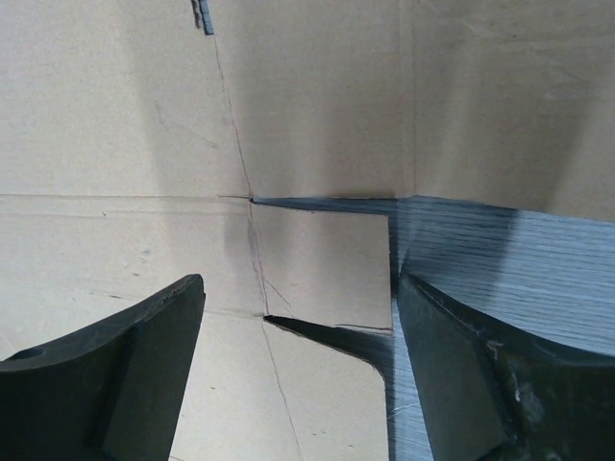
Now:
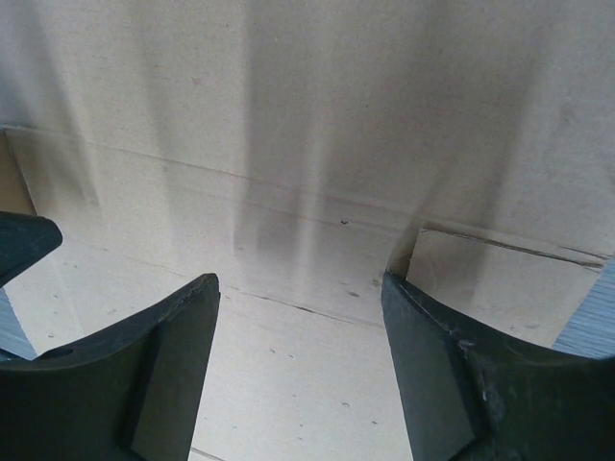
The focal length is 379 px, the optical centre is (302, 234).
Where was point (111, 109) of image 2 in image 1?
out of view
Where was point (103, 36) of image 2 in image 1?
out of view
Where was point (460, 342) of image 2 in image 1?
on the gripper
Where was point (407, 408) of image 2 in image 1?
on the gripper
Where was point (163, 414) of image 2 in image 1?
on the gripper
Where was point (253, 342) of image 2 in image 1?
hidden
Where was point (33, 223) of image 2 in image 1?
out of view
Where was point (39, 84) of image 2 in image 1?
out of view
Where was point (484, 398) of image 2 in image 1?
on the gripper
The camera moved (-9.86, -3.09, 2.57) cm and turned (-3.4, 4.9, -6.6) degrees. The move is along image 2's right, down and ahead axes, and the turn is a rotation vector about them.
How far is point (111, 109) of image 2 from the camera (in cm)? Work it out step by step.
Same point in image 1: out of view, so can't triangulate
Estimated depth: about 15.2 cm
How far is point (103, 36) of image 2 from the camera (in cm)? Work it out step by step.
Same point in image 1: out of view, so can't triangulate
Estimated depth: about 13.7 cm
